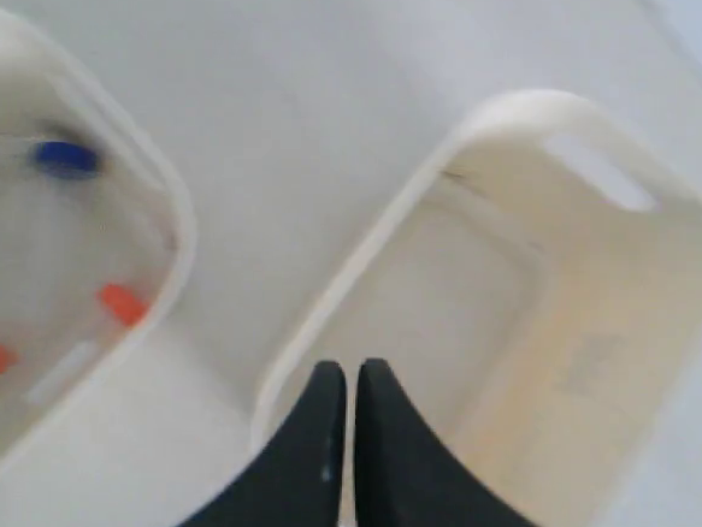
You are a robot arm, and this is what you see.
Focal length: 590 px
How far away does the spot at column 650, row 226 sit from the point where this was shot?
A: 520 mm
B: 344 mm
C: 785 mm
B

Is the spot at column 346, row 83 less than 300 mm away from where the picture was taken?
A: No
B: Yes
A

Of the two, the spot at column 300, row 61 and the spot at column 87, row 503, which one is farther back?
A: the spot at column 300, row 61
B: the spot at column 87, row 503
A

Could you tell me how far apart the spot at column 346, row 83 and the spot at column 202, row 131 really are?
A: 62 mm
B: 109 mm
B

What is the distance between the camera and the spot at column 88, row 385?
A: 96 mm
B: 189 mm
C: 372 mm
C

